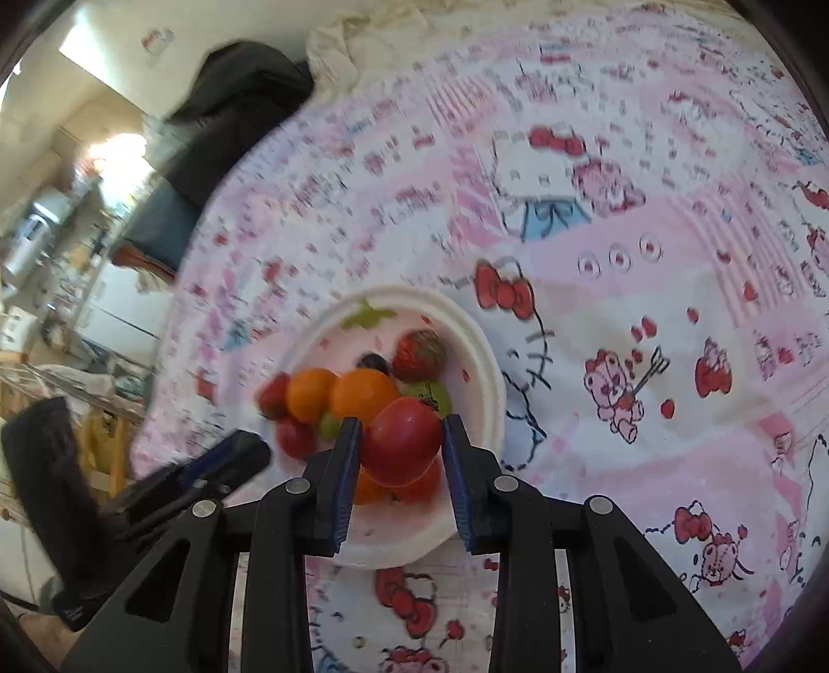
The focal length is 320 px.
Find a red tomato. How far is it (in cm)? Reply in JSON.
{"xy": [401, 442], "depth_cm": 11.2}
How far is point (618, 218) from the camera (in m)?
0.161
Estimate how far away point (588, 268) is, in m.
0.163
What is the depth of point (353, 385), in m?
0.187
